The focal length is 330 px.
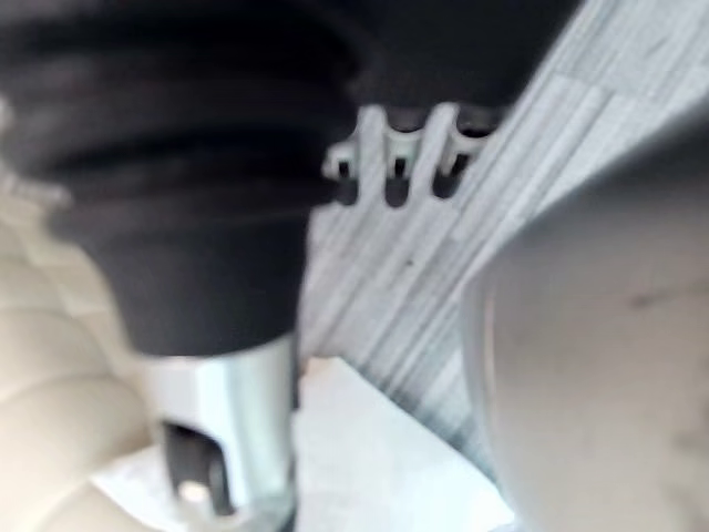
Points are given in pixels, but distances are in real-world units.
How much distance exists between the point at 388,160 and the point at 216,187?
12.9 centimetres

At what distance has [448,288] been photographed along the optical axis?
577 mm

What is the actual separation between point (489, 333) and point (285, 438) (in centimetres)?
6.3

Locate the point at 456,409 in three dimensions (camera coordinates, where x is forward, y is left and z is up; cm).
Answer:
(54.5, -18.4, -21.7)

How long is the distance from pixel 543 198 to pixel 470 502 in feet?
1.51

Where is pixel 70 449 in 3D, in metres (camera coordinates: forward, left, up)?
(0.418, 0.353, -0.220)

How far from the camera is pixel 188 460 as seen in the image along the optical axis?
0.296ft

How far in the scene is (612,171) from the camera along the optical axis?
0.255 ft

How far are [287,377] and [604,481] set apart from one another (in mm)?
66

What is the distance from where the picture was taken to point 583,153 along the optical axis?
522mm

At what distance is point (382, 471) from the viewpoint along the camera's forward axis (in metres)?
0.42

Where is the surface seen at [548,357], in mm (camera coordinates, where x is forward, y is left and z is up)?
(73, -45, -17)

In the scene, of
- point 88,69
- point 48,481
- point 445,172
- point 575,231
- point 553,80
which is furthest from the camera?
point 553,80

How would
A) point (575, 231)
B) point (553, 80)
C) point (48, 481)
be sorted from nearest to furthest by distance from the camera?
1. point (575, 231)
2. point (48, 481)
3. point (553, 80)

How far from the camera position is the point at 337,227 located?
0.68m

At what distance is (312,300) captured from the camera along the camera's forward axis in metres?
0.68

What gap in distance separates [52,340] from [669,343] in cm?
73.8

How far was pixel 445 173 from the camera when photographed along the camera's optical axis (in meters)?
0.16

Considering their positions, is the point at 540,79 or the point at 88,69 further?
the point at 540,79

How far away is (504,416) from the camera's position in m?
0.08

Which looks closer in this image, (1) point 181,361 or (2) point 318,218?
(1) point 181,361

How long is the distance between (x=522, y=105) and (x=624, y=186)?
619 millimetres

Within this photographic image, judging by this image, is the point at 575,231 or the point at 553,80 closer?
the point at 575,231
